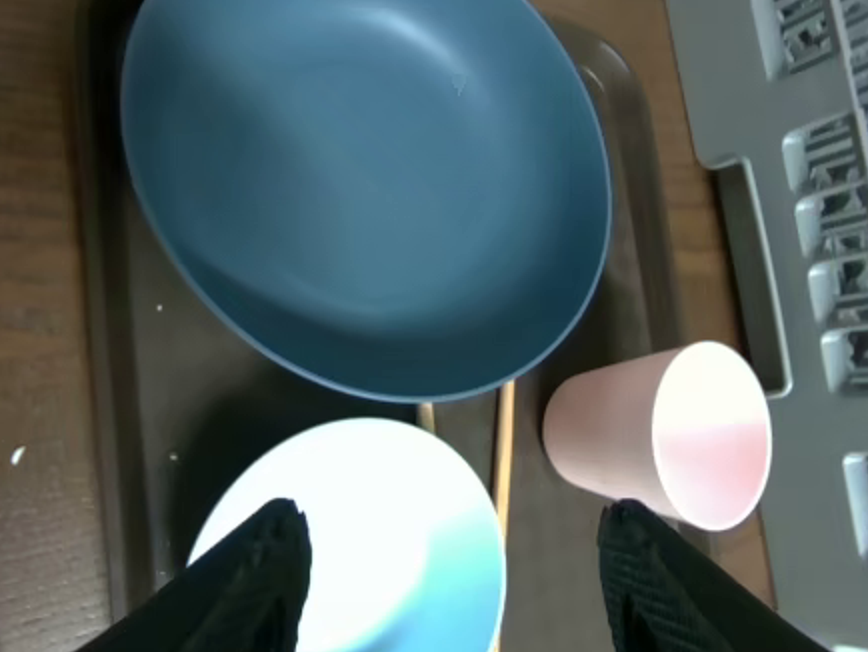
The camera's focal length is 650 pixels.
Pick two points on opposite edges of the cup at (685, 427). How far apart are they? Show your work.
Real size ~ 9.8 cm
Endpoints: (560, 386), (771, 456)
Size in pixels = sqrt((771 - 560)**2 + (456 - 386)**2) = 222 px
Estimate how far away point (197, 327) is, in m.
0.249
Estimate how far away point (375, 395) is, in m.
0.224
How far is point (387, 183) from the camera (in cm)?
30.0
